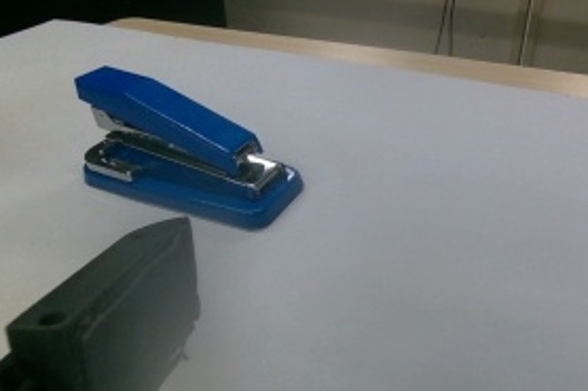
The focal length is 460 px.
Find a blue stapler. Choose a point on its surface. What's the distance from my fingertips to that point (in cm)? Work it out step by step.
Where the fingertips would meet: pixel (401, 231), depth ≈ 11.2 cm
Blue stapler: pixel (176, 157), depth ≈ 25.4 cm
Forward = object depth - fingertip depth = 25.4 - 11.2 = 14.2 cm
Right of the fingertips ≈ -11.3 cm
Down from the fingertips ≈ -3.3 cm
Straight-line distance = sqrt(forward^2 + right^2 + down^2) = sqrt(14.2^2 + (-11.3)^2 + (-3.3)^2) = 18.4 cm
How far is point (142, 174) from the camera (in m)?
0.262
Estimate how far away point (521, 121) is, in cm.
32.4
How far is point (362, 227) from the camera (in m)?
0.239
